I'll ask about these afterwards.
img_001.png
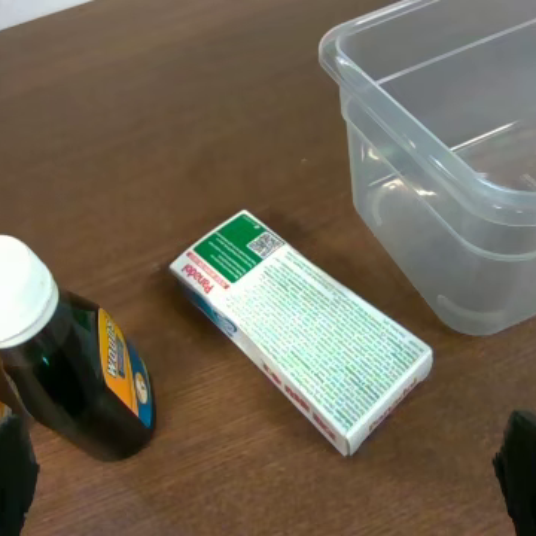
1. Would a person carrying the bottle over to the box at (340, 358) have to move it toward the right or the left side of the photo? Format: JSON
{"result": "right"}
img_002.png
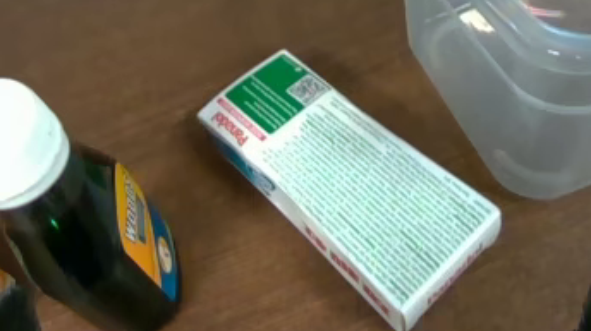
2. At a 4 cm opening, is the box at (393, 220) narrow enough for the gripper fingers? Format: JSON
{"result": false}
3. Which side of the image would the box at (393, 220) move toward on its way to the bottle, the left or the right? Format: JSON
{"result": "left"}
